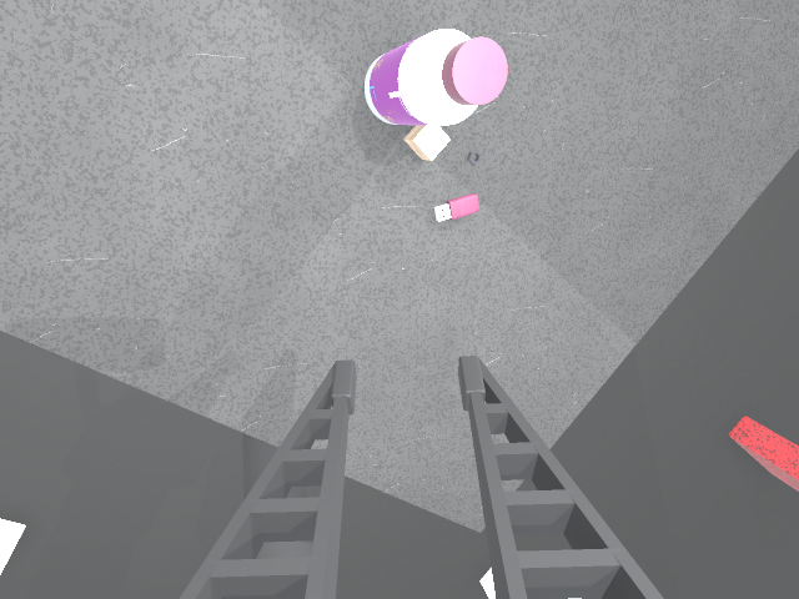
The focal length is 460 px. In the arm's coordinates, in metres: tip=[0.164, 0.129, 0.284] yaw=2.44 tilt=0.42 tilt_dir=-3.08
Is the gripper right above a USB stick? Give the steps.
USB stick: pixel (457, 207)
Spot straight below the gripper: (307, 224)
Error right in the image ≈ 0.122 m
Error up in the image ≈ 0.003 m
Image right, in the arm's axes = (cos(yaw), sin(yaw)) = (cos(2.44), sin(2.44)) = (-0.764, 0.645)
Image up, in the arm's axes = (-sin(yaw), cos(yaw)) = (-0.645, -0.764)
Move = error right × image right + error up × image up = 0.122 × (-0.764, 0.645) + 0.003 × (-0.645, -0.764) = (-0.095, 0.076) m
Goal = tip + move = (0.164, 0.129) + (-0.095, 0.076) = (0.069, 0.205) m
Distance to move = √((-0.095)² + 0.076²) = 0.122 m
Lined up (within 0.02 m)? 0.122 ≥ 0.02, so no
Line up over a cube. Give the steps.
Cube: pixel (427, 141)
Spot straight below the gripper: (307, 224)
Error right in the image ≈ 0.092 m
Error up in the image ≈ 0.057 m
Image right, in the arm's axes = (cos(yaw), sin(yaw)) = (cos(2.44), sin(2.44)) = (-0.764, 0.645)
Image up, in the arm's axes = (-sin(yaw), cos(yaw)) = (-0.645, -0.764)
Move = error right × image right + error up × image up = 0.092 × (-0.764, 0.645) + 0.057 × (-0.645, -0.764) = (-0.107, 0.016) m
Goal = tip + move = (0.164, 0.129) + (-0.107, 0.016) = (0.057, 0.145) m
Distance to move = √((-0.107)² + 0.016²) = 0.108 m
Lined up before moving (within 0.02 m)? 0.108 ≥ 0.02, so no
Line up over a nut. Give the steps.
Nut: pixel (477, 156)
Spot straight below the gripper: (307, 224)
Error right in the image ≈ 0.143 m
Error up in the image ≈ 0.041 m
Image right, in the arm's axes = (cos(yaw), sin(yaw)) = (cos(2.44), sin(2.44)) = (-0.764, 0.645)
Image up, in the arm's axes = (-sin(yaw), cos(yaw)) = (-0.645, -0.764)
Move = error right × image right + error up × image up = 0.143 × (-0.764, 0.645) + 0.041 × (-0.645, -0.764) = (-0.136, 0.061) m
Goal = tip + move = (0.164, 0.129) + (-0.136, 0.061) = (0.028, 0.190) m
Distance to move = √((-0.136)² + 0.061²) = 0.149 m
Lined up before moving (within 0.02 m)? 0.149 ≥ 0.02, so no
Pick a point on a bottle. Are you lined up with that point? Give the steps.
Bottle: pixel (436, 79)
Spot straight below the gripper: (307, 224)
Error right in the image ≈ 0.061 m
Error up in the image ≈ 0.092 m
Image right, in the arm's axes = (cos(yaw), sin(yaw)) = (cos(2.44), sin(2.44)) = (-0.764, 0.645)
Image up, in the arm's axes = (-sin(yaw), cos(yaw)) = (-0.645, -0.764)
Move = error right × image right + error up × image up = 0.061 × (-0.764, 0.645) + 0.092 × (-0.645, -0.764) = (-0.106, -0.031) m
Goal = tip + move = (0.164, 0.129) + (-0.106, -0.031) = (0.058, 0.098) m
Distance to move = √((-0.106)² + (-0.031)²) = 0.110 m
Lined up (within 0.02 m)? 0.110 ≥ 0.02, so no
